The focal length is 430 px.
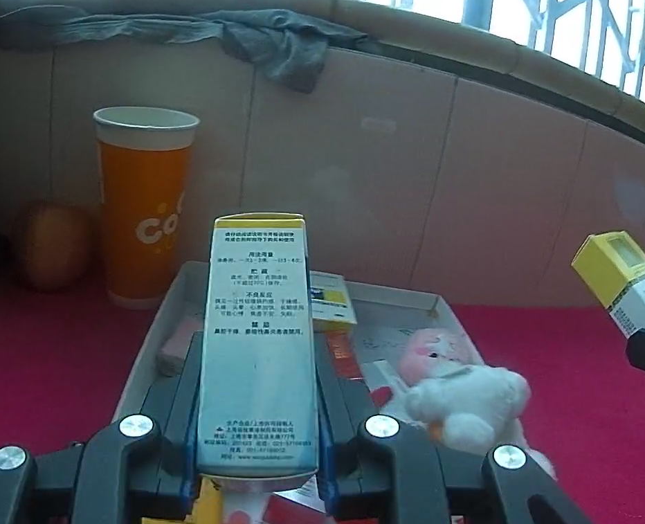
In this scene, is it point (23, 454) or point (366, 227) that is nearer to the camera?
point (23, 454)

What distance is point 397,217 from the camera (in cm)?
43.2

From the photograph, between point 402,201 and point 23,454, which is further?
point 402,201

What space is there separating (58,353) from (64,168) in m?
0.187

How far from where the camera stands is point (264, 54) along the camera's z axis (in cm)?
33.2

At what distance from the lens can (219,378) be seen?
0.283 ft

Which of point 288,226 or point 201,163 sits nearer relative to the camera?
point 288,226

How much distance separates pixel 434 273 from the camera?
46.9 centimetres

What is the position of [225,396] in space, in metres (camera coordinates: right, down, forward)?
(-0.019, 0.028, 0.084)

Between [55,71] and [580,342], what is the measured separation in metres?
0.649

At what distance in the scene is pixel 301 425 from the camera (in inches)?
3.29

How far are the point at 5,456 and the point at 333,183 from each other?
1.220ft

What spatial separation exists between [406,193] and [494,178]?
0.347ft

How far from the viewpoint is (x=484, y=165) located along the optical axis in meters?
0.424

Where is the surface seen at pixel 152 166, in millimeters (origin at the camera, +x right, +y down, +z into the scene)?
(-123, -69, 288)

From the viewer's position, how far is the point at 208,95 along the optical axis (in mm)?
348

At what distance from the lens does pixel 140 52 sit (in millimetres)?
319
